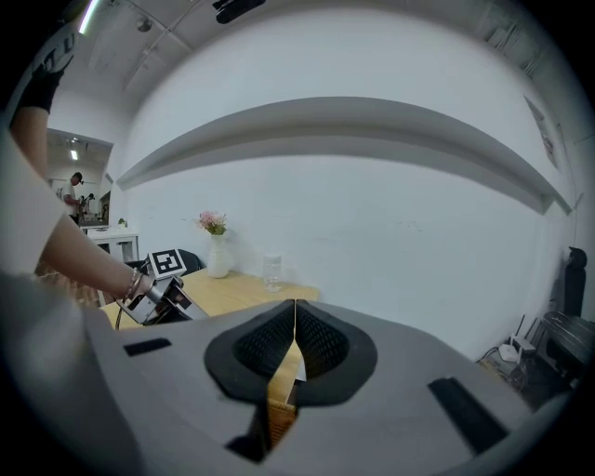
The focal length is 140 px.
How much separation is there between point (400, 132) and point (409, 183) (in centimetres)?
24.1

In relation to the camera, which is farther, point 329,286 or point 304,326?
point 329,286

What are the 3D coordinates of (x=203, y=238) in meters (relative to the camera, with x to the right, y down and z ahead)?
(-0.563, 0.021, 0.734)

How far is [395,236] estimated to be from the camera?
49.2cm

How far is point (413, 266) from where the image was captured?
0.47 metres

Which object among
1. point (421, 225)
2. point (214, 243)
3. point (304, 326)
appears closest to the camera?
point (304, 326)

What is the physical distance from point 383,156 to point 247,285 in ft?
2.58

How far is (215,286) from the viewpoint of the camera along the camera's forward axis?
1.683 feet

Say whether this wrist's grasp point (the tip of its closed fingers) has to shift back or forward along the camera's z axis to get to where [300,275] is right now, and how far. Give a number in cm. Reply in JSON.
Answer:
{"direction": "forward", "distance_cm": 49.0}

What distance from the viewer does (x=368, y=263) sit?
0.52 metres

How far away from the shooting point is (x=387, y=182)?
0.49 meters

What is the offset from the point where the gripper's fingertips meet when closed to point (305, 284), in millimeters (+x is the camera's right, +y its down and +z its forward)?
(37, 162, 487)

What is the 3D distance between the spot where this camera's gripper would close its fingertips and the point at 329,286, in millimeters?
509

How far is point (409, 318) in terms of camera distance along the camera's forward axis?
481 mm

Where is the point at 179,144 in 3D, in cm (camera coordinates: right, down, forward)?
(-78.0, -59.4, 65.8)

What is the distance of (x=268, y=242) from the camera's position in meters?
0.63

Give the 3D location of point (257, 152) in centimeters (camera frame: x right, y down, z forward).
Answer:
(-20.0, -40.5, 62.0)

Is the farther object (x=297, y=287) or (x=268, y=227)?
(x=268, y=227)

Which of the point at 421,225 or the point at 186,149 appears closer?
the point at 421,225

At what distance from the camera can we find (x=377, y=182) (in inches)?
19.61

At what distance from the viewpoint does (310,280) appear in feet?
1.93

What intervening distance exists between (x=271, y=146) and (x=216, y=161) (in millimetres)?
357

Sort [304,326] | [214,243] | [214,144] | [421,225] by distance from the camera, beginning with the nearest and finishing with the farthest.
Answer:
[304,326] < [421,225] < [214,243] < [214,144]

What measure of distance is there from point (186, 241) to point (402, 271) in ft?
3.95

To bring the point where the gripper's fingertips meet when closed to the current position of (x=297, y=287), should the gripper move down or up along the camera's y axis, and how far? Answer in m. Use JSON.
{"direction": "down", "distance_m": 0.171}

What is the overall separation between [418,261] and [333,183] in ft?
1.58

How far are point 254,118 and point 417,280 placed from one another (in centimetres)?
100.5
